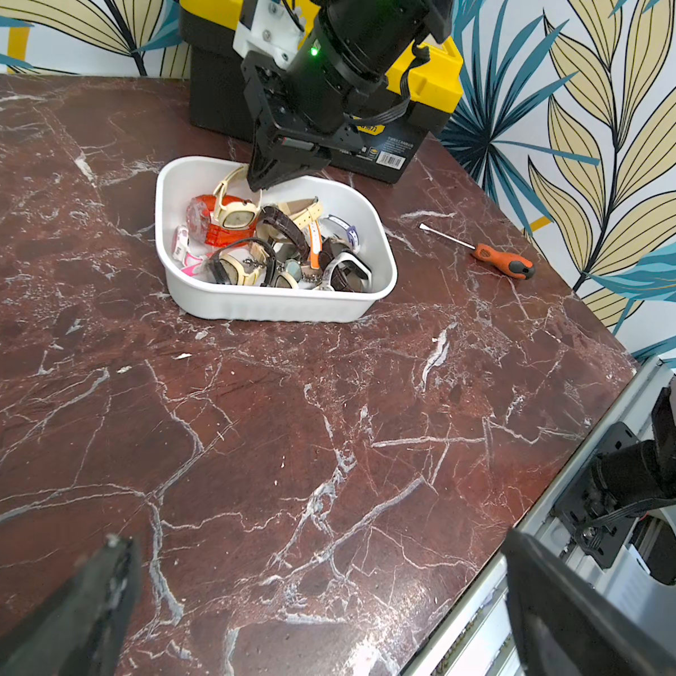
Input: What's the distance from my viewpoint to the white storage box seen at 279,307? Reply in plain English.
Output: It's roughly 38.0 centimeters from the lens.
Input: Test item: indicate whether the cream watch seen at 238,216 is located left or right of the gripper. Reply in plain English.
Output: Easy: left.
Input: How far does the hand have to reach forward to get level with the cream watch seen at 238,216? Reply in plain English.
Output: I'd say 35.6 centimeters.
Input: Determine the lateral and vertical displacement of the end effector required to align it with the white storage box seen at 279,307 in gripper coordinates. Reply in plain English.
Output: Shift 4.1 centimeters to the left and 5.9 centimeters down.
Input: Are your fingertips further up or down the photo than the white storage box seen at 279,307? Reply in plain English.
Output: In the photo, the fingertips appear further down.
